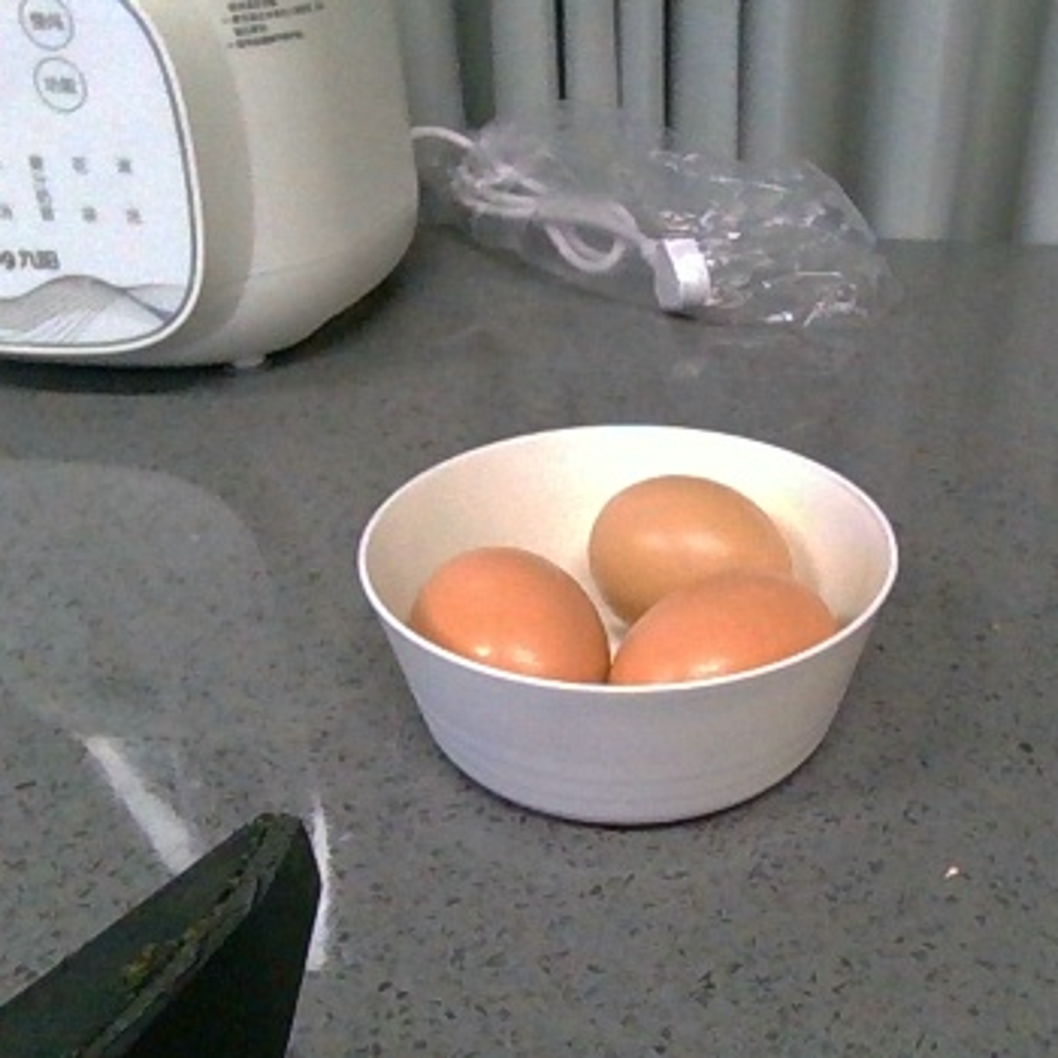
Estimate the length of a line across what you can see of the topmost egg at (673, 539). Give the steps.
Real size ≈ 4.6 cm
Opposite edges: (589, 565), (765, 511)
Size in pixels = sqrt((765 - 589)^2 + (565 - 511)^2) = 184 px
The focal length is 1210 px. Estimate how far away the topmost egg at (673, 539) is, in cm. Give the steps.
Depth = focal length * real size / size in pixels = 1210 * 4.6 / 184 = 30.2 cm
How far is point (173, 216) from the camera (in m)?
0.406
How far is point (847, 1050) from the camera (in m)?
0.207
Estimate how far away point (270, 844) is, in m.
0.092
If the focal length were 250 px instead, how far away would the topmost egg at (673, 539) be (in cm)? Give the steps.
Depth = focal length * real size / size in pixels = 250 * 4.6 / 184 = 6.2 cm
